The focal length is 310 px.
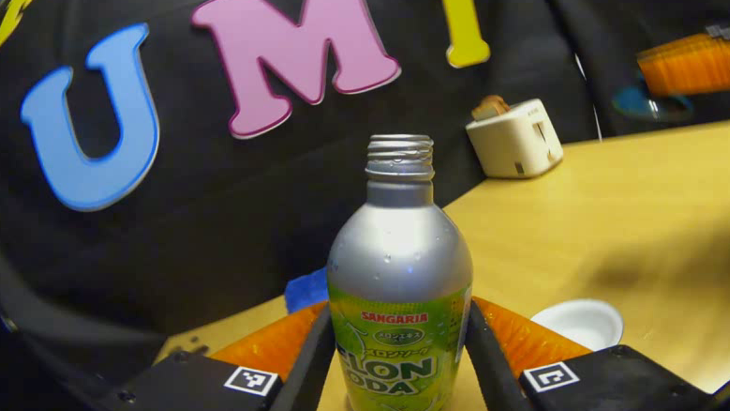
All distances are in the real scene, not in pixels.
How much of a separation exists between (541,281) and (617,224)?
11.1cm

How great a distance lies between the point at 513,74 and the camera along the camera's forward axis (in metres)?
0.510

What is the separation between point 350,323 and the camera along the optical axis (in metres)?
0.098

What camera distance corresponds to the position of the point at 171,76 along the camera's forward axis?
29.0cm

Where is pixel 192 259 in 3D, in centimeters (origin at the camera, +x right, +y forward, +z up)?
(-23.0, 35.1, -8.8)

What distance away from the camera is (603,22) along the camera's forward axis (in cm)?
36.2

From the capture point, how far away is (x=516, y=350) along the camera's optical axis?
0.083 metres

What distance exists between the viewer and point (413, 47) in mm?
418

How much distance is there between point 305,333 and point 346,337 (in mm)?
19

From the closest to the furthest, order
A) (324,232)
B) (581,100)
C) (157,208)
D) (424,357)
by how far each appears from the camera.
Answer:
(424,357) → (157,208) → (324,232) → (581,100)

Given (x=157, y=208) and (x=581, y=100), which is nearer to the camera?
(x=157, y=208)

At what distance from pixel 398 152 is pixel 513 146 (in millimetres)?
436

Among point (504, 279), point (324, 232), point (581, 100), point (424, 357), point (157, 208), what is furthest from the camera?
point (581, 100)

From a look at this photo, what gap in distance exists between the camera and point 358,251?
0.093 m

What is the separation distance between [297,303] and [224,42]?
1.266 ft

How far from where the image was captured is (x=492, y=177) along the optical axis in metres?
0.542

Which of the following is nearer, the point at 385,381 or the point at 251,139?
the point at 385,381

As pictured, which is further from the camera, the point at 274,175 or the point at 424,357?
the point at 274,175

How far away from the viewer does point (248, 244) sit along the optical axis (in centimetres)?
37.5

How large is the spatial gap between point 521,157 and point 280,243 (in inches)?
15.84

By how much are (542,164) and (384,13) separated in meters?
0.383

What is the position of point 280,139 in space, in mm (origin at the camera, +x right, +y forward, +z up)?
(-109, 366, 91)

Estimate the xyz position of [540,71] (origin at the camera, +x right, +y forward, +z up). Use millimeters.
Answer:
(367, 504, 314)
